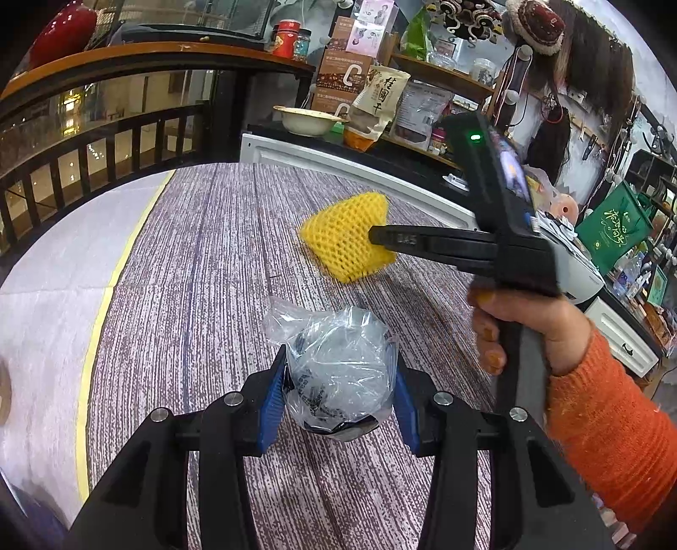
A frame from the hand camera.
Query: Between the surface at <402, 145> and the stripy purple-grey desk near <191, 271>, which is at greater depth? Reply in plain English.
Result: My answer is the surface at <402, 145>.
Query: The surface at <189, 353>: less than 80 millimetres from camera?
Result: no
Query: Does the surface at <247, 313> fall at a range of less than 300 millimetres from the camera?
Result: yes
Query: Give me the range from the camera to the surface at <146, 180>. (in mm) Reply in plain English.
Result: 349 millimetres or so.
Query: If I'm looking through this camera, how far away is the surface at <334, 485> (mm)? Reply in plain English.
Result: The surface at <334, 485> sits about 125 millimetres away.
